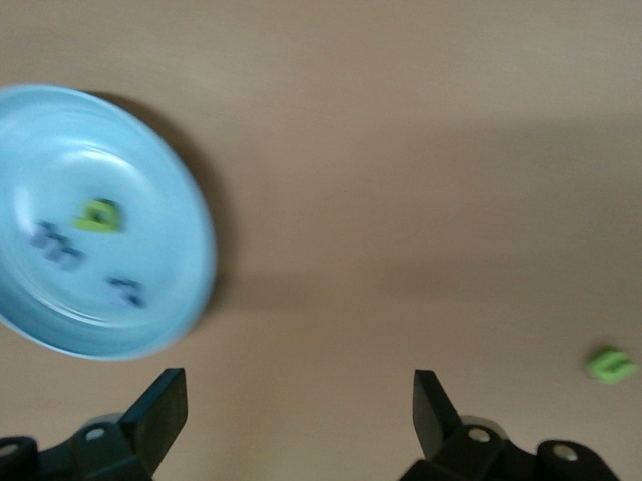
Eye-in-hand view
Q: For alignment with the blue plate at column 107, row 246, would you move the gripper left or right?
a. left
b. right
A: a. left
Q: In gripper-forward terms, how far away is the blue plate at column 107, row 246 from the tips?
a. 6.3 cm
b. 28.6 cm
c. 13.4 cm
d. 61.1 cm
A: c. 13.4 cm
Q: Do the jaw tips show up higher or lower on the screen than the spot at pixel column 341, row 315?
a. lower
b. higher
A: a. lower
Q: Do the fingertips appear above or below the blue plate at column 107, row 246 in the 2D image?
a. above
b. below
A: b. below
